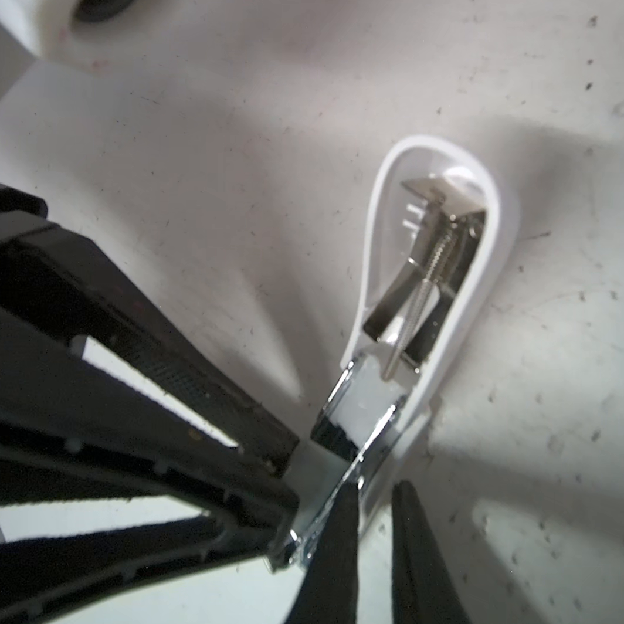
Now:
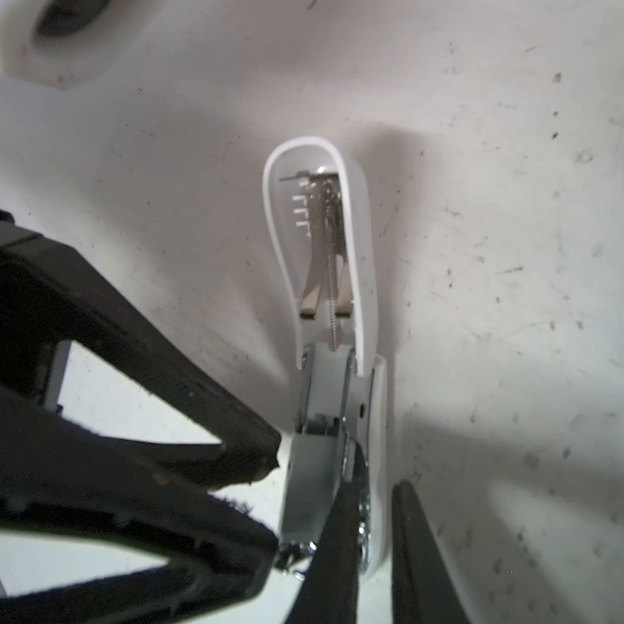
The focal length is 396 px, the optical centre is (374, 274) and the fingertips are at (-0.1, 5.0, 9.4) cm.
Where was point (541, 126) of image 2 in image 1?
[573, 76]
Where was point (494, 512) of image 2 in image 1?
[512, 499]
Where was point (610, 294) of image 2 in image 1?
out of view
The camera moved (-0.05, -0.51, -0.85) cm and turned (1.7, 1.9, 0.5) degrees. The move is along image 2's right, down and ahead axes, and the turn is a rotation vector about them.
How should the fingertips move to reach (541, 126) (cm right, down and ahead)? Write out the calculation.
In image 1: (573, 76)
Lens distortion: small
Corrected for the turn = (573, 76) rotated by (-1.7, -1.9, -0.5) degrees = (553, 92)
Parallax in y = 92 - 126 = -34 px
Pixels from centre = 92 - 274 = -182 px
Depth = (focal length * move down - pixels from centre * move ahead) / parallax = (396 * (-0.51) - (-182) * (-0.85)) / (-34) = (-201.96 - 154.7) / (-34) = -356.66 / (-34) = 10.5 cm
Right of the camera ≈ 4.4 cm
Down from the camera ≈ -3.7 cm
Offset = (right, down, depth) - fingertips = (4.4, -3.7, 10.5) - (-0.1, 5.0, 9.4) = (4.5, -8.7, 1.1) cm
Would closing now pinch that exact spot? no
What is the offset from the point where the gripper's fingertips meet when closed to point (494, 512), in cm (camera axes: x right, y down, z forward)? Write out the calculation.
In image 1: (512, 499)
Lens distortion: small
Corrected for the turn = (512, 499) rotated by (-1.7, -1.9, -0.5) degrees = (502, 511)
Parallax in x = 502 - 494 = 8 px, too small to triangulate
Depth ≈ 10.1 cm
Right of the camera ≈ 3.1 cm
Down from the camera ≈ 5.7 cm
Offset = (right, down, depth) - fingertips = (3.1, 5.7, 10.1) - (-0.1, 5.0, 9.4) = (3.2, 0.7, 0.7) cm
Would closing now pinch that exact spot? maybe
